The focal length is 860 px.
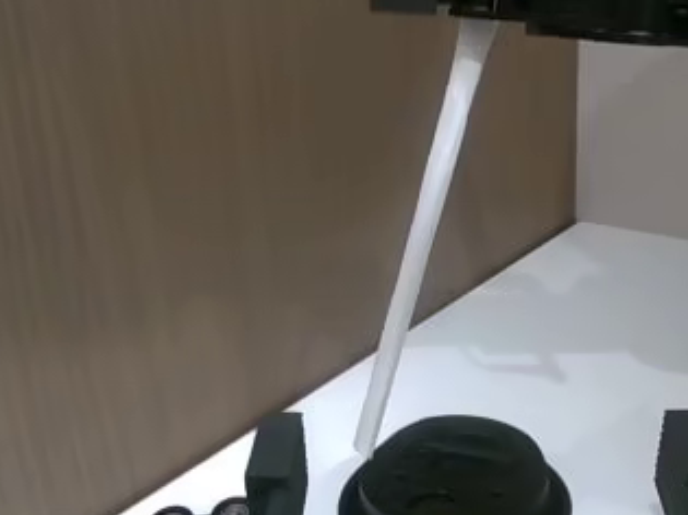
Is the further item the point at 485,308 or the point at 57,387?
the point at 485,308

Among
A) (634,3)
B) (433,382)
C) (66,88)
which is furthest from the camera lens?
(433,382)

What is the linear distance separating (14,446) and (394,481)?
220 millimetres

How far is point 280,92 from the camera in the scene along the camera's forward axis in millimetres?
541

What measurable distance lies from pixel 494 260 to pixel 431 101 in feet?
0.621

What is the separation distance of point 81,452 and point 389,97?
31.6 cm

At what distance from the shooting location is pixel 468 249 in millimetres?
749

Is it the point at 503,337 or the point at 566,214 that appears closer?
the point at 503,337

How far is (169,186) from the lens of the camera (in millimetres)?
490

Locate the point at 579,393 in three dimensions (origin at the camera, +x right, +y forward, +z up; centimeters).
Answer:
(16.4, 58.2, -9.5)

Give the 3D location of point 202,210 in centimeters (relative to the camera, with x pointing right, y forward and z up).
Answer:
(-8.0, 51.1, 2.7)

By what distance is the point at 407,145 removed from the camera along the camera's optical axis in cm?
65.1

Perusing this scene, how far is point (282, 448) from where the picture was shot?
17.3 cm

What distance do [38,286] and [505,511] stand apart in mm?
260

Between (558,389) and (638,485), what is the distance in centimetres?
11.8

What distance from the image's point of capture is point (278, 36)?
1.740ft

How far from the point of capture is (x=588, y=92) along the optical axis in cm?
84.9

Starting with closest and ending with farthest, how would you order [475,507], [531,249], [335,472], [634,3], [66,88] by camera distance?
1. [634,3]
2. [475,507]
3. [66,88]
4. [335,472]
5. [531,249]

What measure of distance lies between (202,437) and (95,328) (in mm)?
112

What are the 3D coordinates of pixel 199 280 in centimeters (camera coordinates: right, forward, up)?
(-8.3, 52.0, -1.4)

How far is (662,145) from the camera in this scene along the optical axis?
81.9 cm

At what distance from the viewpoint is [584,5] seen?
207 mm
